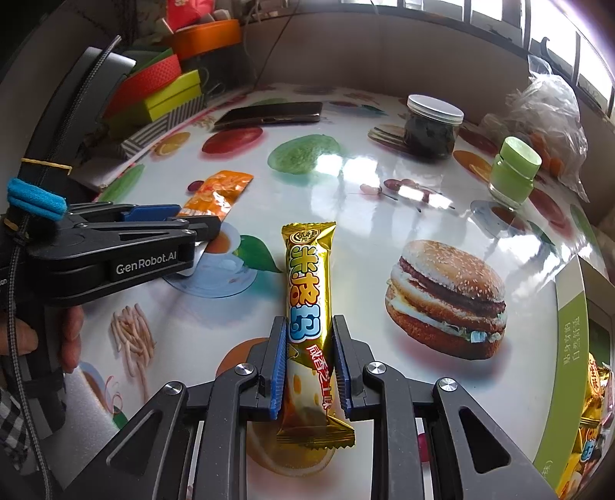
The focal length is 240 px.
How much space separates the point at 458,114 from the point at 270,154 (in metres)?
0.221

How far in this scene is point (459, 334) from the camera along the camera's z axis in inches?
4.65

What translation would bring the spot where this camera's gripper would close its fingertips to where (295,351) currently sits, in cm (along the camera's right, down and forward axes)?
(-0.6, 0.3, -3.0)

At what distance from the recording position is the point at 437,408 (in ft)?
0.182

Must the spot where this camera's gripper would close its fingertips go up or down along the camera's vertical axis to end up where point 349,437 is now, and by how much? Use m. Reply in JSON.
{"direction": "down", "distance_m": 0.038}

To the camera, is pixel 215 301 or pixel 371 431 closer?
pixel 371 431

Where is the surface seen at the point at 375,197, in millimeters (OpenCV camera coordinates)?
(58, -55, 189)

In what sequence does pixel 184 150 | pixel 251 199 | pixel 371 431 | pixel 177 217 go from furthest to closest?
pixel 184 150, pixel 251 199, pixel 177 217, pixel 371 431

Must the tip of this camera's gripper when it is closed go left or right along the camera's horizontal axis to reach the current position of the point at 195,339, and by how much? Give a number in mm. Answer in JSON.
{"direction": "left", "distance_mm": 69}

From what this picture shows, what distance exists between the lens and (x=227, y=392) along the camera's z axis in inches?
2.49

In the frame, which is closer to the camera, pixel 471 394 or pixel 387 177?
pixel 471 394

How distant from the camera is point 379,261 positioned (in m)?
0.152

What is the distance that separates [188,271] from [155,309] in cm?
3.8

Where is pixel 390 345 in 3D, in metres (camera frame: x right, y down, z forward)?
(0.047, 0.046, 0.120)

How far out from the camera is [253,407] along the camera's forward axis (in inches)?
2.45

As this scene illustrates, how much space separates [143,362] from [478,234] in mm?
271

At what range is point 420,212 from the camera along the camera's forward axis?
0.176 metres

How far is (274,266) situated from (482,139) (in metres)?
0.397

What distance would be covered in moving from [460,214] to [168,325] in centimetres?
24.7

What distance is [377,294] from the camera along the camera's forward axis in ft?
0.455

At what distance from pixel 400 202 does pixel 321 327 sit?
0.440ft

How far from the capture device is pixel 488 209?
0.177 meters

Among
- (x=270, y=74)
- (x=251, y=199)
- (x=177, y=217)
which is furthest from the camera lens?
(x=270, y=74)

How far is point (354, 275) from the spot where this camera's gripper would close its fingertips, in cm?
4.4

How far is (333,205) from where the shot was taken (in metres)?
0.185

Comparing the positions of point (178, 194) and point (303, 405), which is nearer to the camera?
point (303, 405)

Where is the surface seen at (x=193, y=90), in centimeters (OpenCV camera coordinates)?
(-24.3, -36.6, 36.5)
